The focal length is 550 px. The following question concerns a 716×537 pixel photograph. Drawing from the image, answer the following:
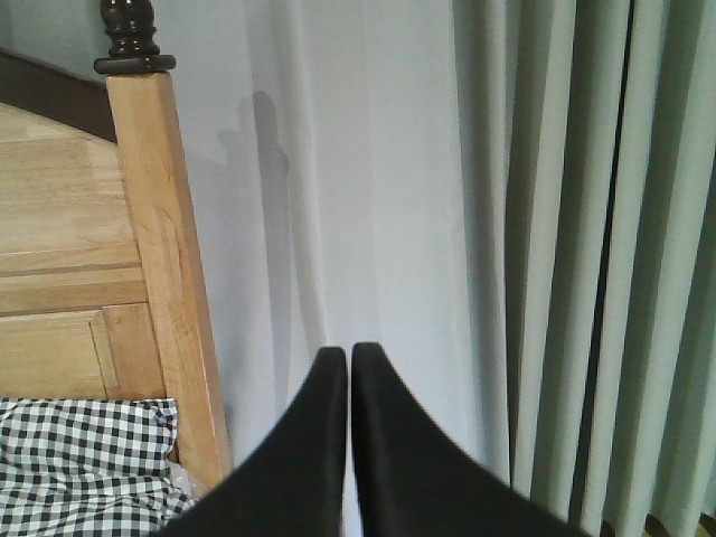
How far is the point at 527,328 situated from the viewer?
970 mm

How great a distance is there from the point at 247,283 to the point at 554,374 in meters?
0.597

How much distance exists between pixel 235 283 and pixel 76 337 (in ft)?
0.760

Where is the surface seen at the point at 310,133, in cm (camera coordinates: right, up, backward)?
(-5.0, 15.1, -75.9)

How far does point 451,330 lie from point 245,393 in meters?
0.340

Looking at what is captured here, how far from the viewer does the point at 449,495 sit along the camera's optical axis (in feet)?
0.218

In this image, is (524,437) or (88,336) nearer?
(88,336)

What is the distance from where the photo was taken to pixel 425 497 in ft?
0.216

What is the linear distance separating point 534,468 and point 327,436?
1.173 metres

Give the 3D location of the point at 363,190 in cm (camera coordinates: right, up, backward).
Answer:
(2.4, 8.0, -82.9)

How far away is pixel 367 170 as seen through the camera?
82.3 cm

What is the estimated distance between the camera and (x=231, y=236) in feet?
2.815

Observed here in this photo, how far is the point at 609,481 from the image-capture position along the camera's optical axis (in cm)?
115.0

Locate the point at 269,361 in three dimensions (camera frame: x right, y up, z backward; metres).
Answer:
(-0.125, -0.189, -0.891)

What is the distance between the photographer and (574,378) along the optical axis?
1015mm

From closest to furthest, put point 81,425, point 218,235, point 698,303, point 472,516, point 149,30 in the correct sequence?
point 472,516
point 149,30
point 81,425
point 218,235
point 698,303

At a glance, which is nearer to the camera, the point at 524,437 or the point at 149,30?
the point at 149,30

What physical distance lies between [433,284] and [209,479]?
43.6 cm

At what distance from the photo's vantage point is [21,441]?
28.52 inches

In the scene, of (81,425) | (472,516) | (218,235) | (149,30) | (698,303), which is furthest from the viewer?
(698,303)

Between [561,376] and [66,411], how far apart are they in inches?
32.43

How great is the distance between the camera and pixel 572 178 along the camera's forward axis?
94.0cm

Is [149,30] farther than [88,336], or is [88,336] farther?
[88,336]
